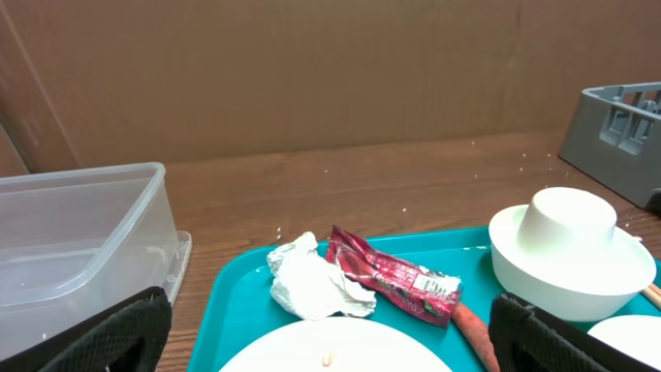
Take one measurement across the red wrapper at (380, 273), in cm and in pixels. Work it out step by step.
Physical size ≈ 13.1 cm
Endpoints: (327, 251), (456, 305)
Size in the image = √((456 − 327)² + (305 − 251)²) = 140 px
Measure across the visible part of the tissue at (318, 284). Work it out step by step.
Physical size ≈ 5.6 cm
Endpoints: (292, 312), (336, 266)
Size in the image = √((336 − 292)² + (312 − 266)²) = 64 px
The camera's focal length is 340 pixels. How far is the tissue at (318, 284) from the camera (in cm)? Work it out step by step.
Distance from the camera = focal length × physical size / size in the image = 340 × 5.6 / 64 = 29.7 cm
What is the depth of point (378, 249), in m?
0.361
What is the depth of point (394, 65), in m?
0.553
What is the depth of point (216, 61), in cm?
53.3
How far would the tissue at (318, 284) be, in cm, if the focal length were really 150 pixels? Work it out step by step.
Distance from the camera = focal length × physical size / size in the image = 150 × 5.6 / 64 = 13.1 cm
